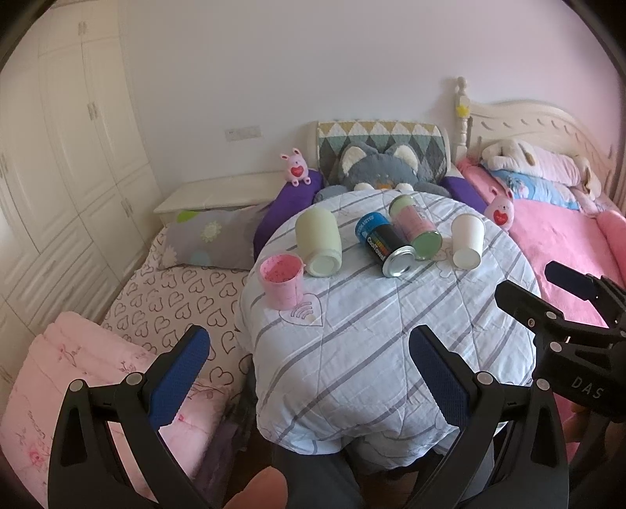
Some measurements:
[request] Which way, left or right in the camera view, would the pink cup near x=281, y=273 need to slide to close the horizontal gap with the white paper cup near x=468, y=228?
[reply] right
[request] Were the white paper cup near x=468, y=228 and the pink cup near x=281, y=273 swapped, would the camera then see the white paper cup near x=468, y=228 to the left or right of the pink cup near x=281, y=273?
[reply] left
